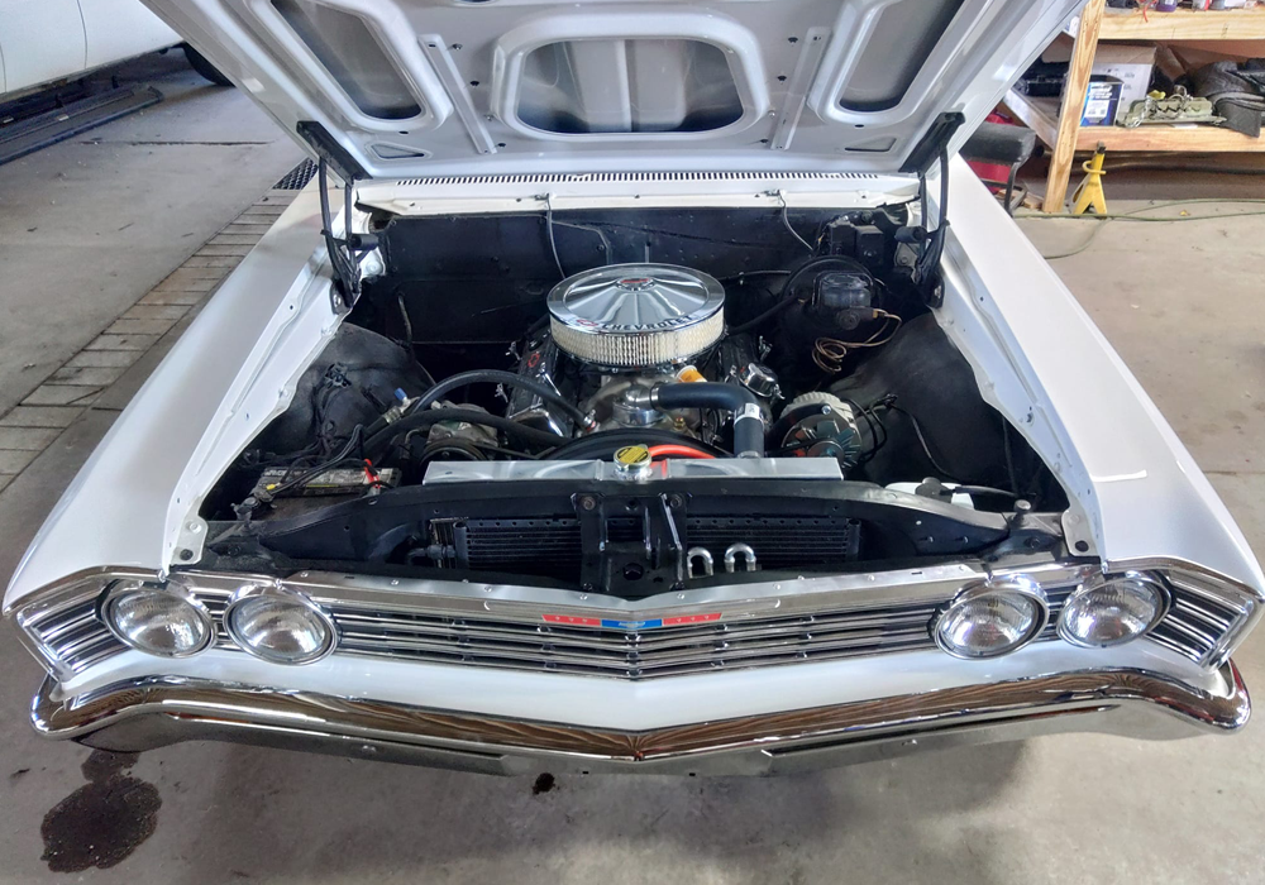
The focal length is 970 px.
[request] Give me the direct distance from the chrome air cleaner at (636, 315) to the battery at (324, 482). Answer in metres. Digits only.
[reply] 0.69
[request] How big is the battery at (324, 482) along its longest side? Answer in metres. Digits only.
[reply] 0.26
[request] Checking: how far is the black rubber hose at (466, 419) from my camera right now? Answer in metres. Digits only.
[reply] 1.81
